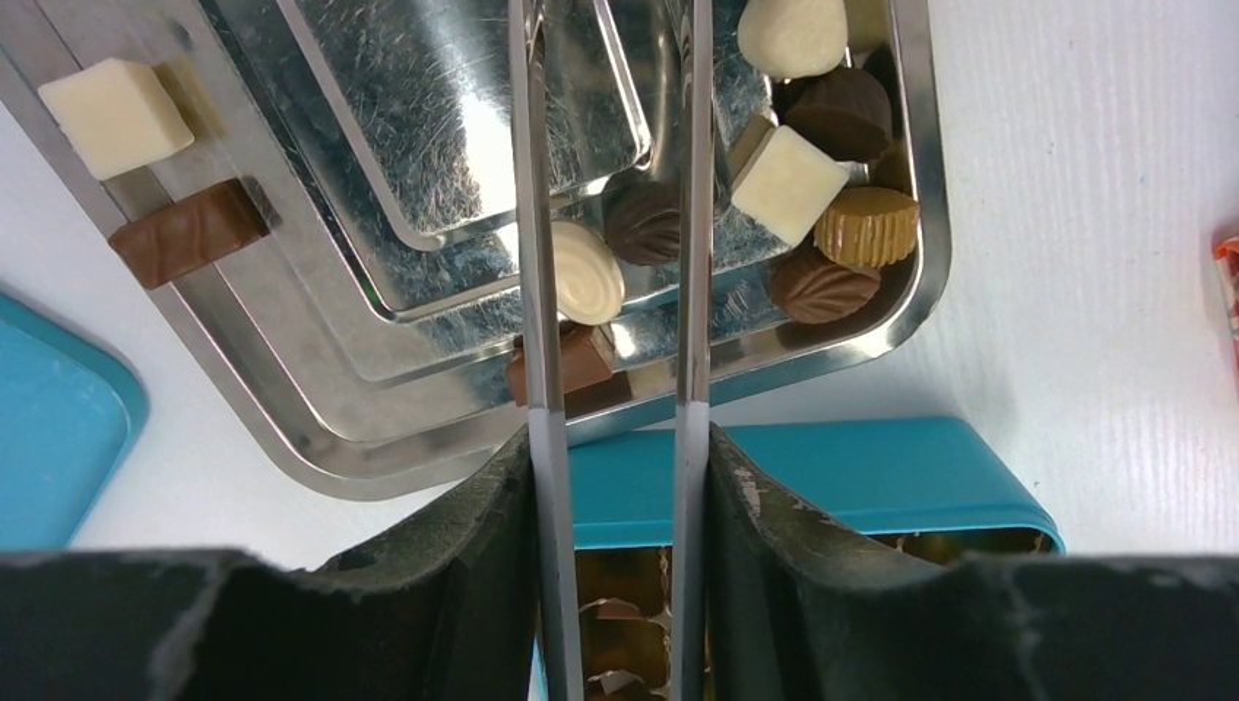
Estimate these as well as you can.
If the cream cube @ (110, 102) were picked up and set down at the rounded chocolate @ (818, 288), it would have traveled across the image to the right.
Horizontal move in the image needed to bring the tray @ (347, 329) to the cream cube @ (110, 102): left.
Along the image's vertical axis, the tray @ (347, 329) is displaced from the cream cube @ (110, 102) in this direction: down.
The cream cube @ (110, 102) is the target; the vertical direction the rounded chocolate @ (818, 288) needs to travel in the image is up.
